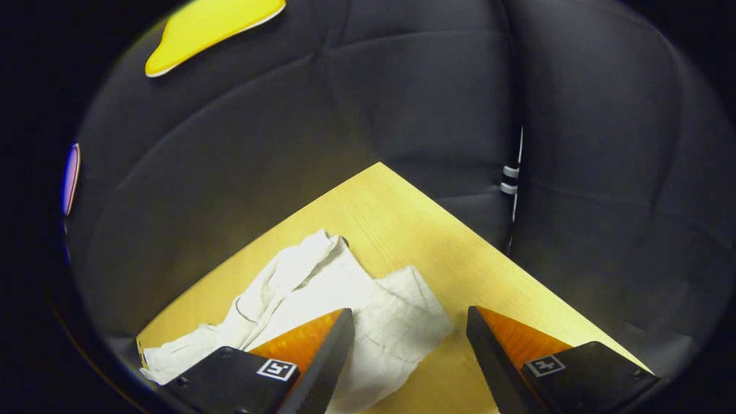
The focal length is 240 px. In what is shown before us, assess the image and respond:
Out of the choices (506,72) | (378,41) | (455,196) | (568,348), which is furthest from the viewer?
(455,196)

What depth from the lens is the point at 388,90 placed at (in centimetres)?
28.1

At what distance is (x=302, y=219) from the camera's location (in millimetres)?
342

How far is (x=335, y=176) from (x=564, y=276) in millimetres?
518

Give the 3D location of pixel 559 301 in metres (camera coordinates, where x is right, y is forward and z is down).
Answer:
(0.136, 0.112, 0.079)

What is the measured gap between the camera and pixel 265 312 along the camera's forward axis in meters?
0.21

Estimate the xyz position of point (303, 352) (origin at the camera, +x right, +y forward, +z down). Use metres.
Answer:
(-0.035, 0.088, 0.078)

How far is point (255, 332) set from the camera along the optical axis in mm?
194

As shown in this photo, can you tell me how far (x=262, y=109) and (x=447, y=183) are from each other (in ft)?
1.17

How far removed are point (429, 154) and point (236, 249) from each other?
0.38m

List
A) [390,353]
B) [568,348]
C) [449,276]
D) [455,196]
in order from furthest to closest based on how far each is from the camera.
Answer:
[455,196] → [449,276] → [390,353] → [568,348]

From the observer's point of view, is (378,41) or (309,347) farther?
(378,41)

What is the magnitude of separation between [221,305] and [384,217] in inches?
11.14

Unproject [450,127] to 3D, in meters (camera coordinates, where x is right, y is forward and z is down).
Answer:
(0.131, 0.342, -0.149)

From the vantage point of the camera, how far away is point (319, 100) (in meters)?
0.26

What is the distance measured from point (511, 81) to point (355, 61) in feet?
0.82

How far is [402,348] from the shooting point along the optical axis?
13.6 cm

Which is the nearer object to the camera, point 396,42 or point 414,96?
point 396,42

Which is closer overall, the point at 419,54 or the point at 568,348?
the point at 568,348

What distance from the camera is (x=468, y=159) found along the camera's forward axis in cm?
39.3

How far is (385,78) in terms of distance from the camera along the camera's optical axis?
264 mm

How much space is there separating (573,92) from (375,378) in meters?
0.43

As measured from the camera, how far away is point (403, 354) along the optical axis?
133 mm
